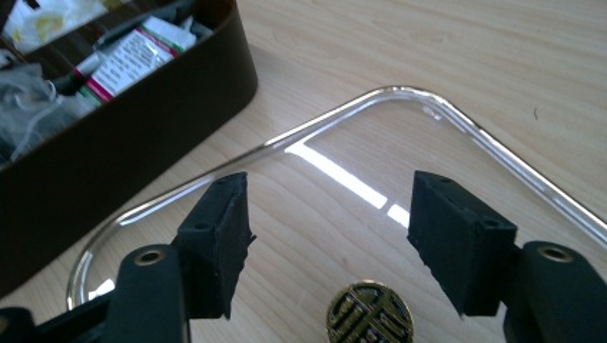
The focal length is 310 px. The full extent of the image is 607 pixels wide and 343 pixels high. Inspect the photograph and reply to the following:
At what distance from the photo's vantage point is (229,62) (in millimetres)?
204

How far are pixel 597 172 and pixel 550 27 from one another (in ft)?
0.468

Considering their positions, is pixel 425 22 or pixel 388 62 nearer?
pixel 388 62

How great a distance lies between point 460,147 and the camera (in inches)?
7.59

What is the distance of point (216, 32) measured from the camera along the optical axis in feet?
0.612

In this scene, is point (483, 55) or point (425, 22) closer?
point (483, 55)

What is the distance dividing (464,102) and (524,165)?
0.193 feet

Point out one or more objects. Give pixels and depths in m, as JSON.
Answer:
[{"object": "round knob", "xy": [371, 316], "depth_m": 0.120}]

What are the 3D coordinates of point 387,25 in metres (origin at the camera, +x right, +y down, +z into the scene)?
(0.076, -0.132, 0.279)

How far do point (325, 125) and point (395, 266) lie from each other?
0.106 metres

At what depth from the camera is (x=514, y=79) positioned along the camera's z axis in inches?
8.70

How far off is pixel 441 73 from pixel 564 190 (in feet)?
0.372

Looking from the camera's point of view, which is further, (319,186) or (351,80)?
(351,80)

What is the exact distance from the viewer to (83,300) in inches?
6.54

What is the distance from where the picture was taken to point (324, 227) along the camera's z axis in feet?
0.570

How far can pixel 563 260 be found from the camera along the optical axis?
0.206ft

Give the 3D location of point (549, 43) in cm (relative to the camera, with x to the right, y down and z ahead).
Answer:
(18.9, -9.9, 23.8)

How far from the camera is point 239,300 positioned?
0.157 m
